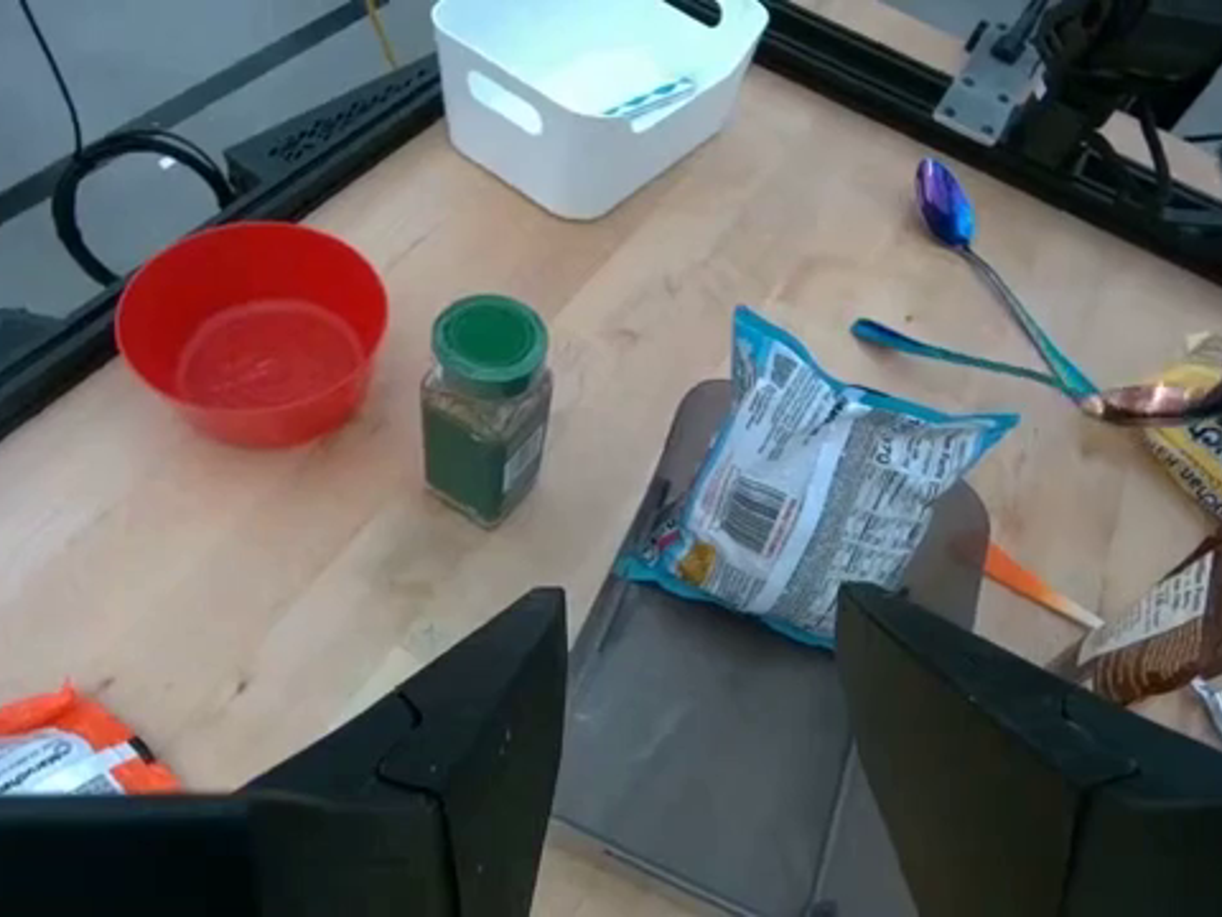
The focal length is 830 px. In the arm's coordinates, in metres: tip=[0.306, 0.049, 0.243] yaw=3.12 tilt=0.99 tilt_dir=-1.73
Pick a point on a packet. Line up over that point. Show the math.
Packet: at (798, 520)
Spot straight below the gripper: (515, 899)
Error right in the image ~ 0.093 m
Error up in the image ~ 0.124 m
Image right, in the arm's axes = (cos(yaw), sin(yaw)) = (cos(3.12), sin(3.12)) = (-1.000, 0.022)
Image up, in the arm's axes = (-sin(yaw), cos(yaw)) = (-0.022, -1.000)
Move = error right * image right + error up * image up = 0.093 * (-1.000, 0.022) + 0.124 * (-0.022, -1.000) = (-0.096, -0.122) m
Target = tip + move = (0.306, 0.049) + (-0.096, -0.122) = (0.210, -0.073) m
Distance to move = sqrt((-0.096)**2 + (-0.122)**2) = 0.155 m
Lined up already (within 0.02 m)? 0.155 >= 0.02, so no
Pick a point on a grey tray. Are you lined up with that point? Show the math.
Grey tray: at (711, 788)
Spot straight below the gripper: (515, 899)
Error right in the image ~ 0.077 m
Error up in the image ~ 0.043 m
Image right, in the arm's axes = (cos(yaw), sin(yaw)) = (cos(3.12), sin(3.12)) = (-1.000, 0.022)
Image up, in the arm's axes = (-sin(yaw), cos(yaw)) = (-0.022, -1.000)
Move = error right * image right + error up * image up = 0.077 * (-1.000, 0.022) + 0.043 * (-0.022, -1.000) = (-0.078, -0.041) m
Target = tip + move = (0.306, 0.049) + (-0.078, -0.041) = (0.228, 0.008) m
Distance to move = sqrt((-0.078)**2 + (-0.041)**2) = 0.088 m
Lined up (within 0.02 m)? 0.088 >= 0.02, so no
